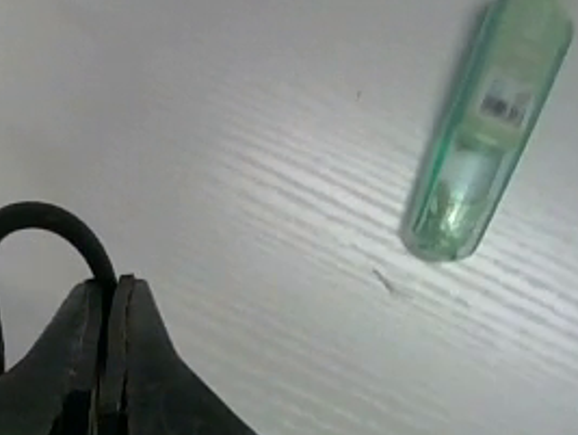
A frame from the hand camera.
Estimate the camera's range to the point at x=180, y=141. Roughly 10.4 inches.
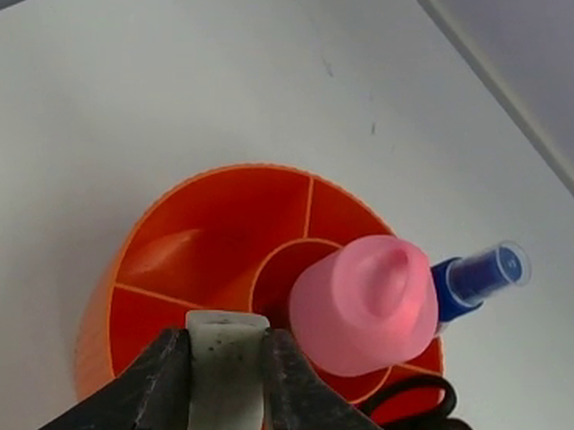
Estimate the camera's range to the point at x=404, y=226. Roughly 16.5 inches.
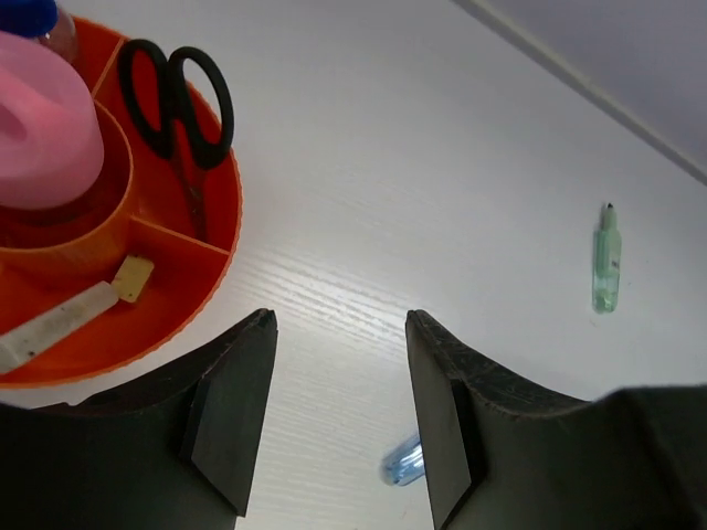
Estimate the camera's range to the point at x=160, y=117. Roughly 7.6 inches.
